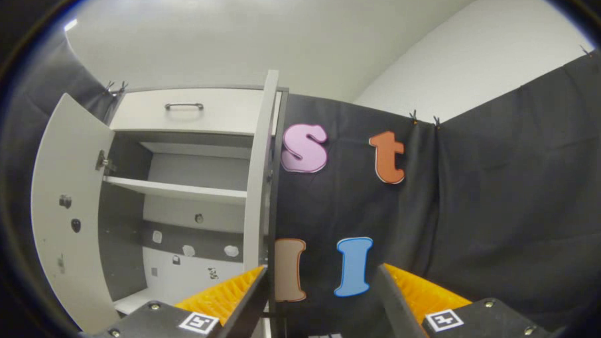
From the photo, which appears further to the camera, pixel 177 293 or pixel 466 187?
pixel 466 187

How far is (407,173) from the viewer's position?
85.8 centimetres

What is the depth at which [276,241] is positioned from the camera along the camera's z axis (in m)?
0.718

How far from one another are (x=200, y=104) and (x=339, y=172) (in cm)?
57.3

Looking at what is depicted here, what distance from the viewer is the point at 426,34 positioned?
3.983ft

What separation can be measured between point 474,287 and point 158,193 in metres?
1.222

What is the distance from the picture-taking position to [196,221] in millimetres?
693

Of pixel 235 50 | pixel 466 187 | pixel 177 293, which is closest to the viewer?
pixel 177 293

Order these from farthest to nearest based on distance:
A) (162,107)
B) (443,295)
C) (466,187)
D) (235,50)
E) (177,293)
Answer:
(235,50), (466,187), (177,293), (162,107), (443,295)

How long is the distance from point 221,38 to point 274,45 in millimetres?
485

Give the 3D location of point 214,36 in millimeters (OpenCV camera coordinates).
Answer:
(-780, -1305, 1381)

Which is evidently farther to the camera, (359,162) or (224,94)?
(359,162)

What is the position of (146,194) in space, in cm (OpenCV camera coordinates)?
(-60.7, 10.1, 66.1)

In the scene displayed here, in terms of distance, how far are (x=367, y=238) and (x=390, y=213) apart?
0.156m

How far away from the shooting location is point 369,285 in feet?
2.358

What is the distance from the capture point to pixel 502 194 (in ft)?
1.685

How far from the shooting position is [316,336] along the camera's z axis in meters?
0.633

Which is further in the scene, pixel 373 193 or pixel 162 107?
pixel 373 193

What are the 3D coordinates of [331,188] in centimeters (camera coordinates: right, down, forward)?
(11.8, 8.5, 79.6)

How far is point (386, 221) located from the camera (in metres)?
0.793

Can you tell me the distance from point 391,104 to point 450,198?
1.129 metres

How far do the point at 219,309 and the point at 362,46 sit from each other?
2.075 meters

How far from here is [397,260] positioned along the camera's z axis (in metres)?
0.739
